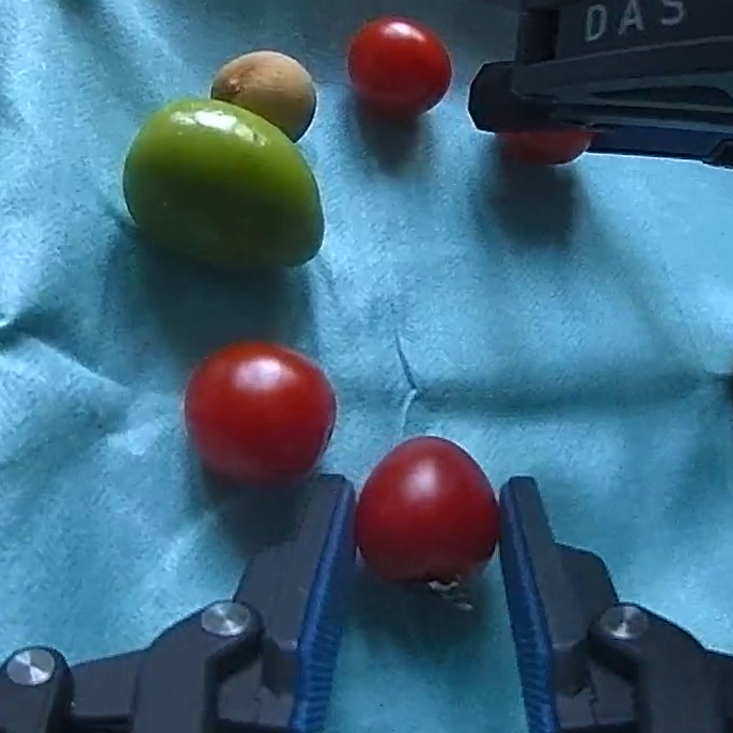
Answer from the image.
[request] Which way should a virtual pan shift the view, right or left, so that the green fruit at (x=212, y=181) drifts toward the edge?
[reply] right
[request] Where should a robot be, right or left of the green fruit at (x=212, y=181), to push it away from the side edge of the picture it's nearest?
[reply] left
